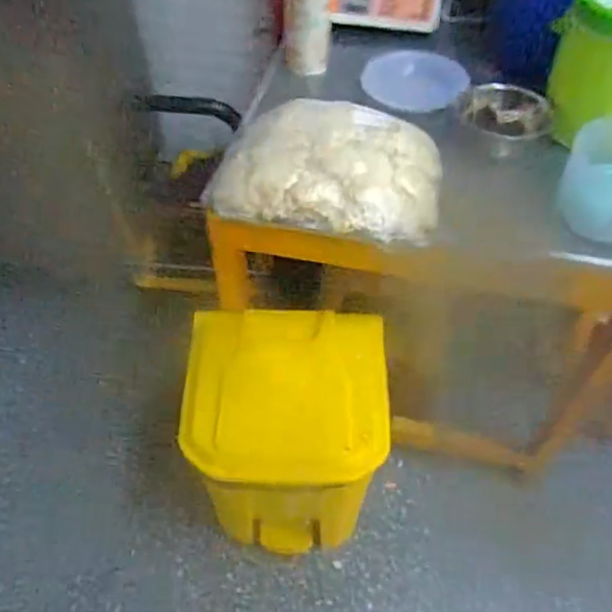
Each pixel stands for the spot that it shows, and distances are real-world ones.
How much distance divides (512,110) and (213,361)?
0.748m

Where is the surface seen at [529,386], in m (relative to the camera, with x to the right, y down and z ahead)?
(0.507, 0.183, 1.357)

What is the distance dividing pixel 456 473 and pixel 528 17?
1.071 metres

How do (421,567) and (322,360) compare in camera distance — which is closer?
(322,360)

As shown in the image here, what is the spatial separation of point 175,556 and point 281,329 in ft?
2.175

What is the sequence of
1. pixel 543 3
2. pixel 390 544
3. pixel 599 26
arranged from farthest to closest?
pixel 390 544 → pixel 543 3 → pixel 599 26

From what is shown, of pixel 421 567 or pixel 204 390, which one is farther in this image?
pixel 421 567

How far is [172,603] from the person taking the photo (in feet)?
4.497

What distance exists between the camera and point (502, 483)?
1410mm

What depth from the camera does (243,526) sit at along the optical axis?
144.4 centimetres

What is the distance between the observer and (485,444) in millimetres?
1470

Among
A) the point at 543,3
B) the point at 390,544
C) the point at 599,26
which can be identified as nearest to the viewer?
the point at 599,26

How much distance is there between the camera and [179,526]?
145.2 centimetres

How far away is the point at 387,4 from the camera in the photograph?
1506 millimetres

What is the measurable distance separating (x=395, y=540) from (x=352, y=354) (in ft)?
1.866

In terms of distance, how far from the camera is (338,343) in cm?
119.9

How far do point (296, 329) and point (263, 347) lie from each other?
8.0 cm

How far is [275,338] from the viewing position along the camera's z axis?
1209 mm

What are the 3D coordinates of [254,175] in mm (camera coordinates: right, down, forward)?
(-84, -209, 946)

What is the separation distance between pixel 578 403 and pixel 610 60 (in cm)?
67.0

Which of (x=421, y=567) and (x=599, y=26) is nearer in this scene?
(x=599, y=26)

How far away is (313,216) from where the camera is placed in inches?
37.10

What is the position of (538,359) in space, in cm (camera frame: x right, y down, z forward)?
(51.8, 12.0, 133.6)
